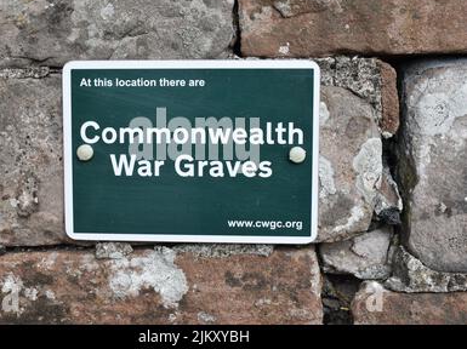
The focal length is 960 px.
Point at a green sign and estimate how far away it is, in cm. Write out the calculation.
Pixel: (192, 150)
Edge pixels: (66, 148), (315, 153)
Apparent size = sqrt((315 - 66)^2 + (153 - 148)^2) = 249 px
Real size ≈ 28.6 cm
Depth = focal length * real size / apparent size = 960 * 28.6 / 249 = 110.3 cm
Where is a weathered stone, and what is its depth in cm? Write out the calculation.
Pixel: (347, 165)
Edge pixels: (346, 238), (347, 90)
Apparent size = sqrt((347 - 346)^2 + (238 - 90)^2) = 148 px
Real size ≈ 16.9 cm
Depth = focal length * real size / apparent size = 960 * 16.9 / 148 = 109.6 cm
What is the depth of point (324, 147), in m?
1.098
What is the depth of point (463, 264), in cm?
110.2
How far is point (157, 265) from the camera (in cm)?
112.7
